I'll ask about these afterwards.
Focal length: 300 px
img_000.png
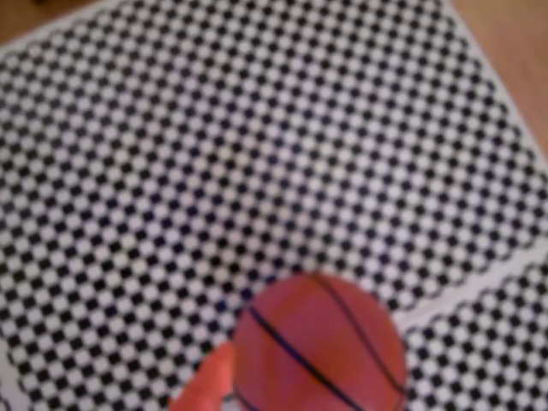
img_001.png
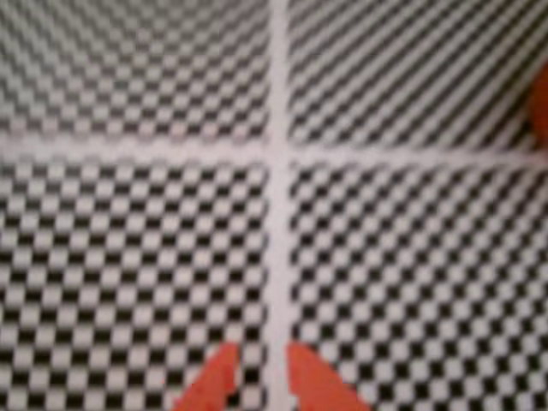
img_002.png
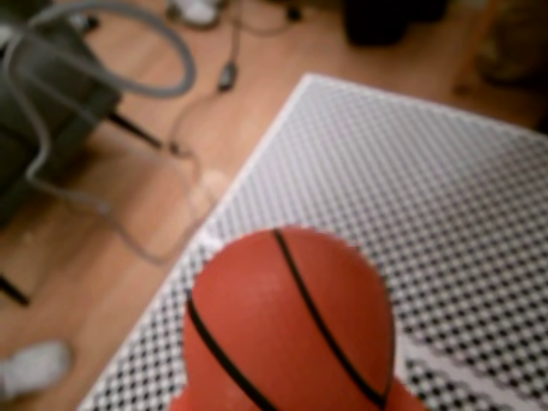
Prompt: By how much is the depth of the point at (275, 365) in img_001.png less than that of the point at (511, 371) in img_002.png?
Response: 3.3 inches

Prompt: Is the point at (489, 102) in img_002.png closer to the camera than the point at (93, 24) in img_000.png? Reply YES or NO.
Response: NO

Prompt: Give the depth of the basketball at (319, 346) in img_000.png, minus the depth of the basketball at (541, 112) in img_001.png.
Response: -1.6 inches

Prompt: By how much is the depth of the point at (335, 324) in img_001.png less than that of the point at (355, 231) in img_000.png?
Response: 1.7 inches

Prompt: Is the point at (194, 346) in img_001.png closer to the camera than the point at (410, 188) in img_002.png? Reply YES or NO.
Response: YES

